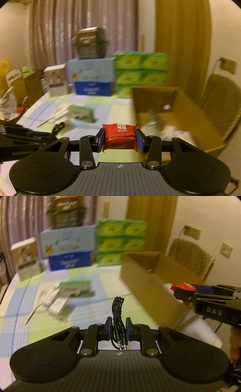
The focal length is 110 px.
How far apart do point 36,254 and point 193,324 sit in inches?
29.70

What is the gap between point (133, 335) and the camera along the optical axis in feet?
0.32

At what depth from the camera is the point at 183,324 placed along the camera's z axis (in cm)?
28.5

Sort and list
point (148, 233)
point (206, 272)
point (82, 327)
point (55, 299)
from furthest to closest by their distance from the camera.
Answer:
point (148, 233), point (206, 272), point (55, 299), point (82, 327)

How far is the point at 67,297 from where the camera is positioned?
0.38m

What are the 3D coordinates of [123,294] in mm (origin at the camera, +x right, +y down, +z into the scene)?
(13, 6, 445)

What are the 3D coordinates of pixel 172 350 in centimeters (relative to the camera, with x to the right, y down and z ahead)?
(3.2, 3.6, 5.7)

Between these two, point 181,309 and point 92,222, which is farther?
point 92,222

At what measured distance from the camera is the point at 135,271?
396 mm

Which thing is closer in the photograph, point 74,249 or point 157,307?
point 157,307

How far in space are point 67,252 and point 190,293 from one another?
21.12 inches

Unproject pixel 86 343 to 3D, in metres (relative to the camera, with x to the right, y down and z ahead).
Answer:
(-0.024, 0.035, 0.069)

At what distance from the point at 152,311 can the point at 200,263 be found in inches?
25.87

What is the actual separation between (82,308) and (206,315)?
1.141 feet

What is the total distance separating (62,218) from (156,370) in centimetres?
56.8

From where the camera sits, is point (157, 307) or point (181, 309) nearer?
point (181, 309)

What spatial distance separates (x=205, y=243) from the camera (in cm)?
63.1

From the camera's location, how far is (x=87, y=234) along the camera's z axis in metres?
0.47

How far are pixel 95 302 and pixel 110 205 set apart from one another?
3.040ft

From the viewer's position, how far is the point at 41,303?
0.34 meters

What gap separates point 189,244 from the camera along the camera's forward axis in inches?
28.90

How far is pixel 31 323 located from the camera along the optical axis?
276 mm

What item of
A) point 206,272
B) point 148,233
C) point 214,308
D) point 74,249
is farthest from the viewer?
point 148,233
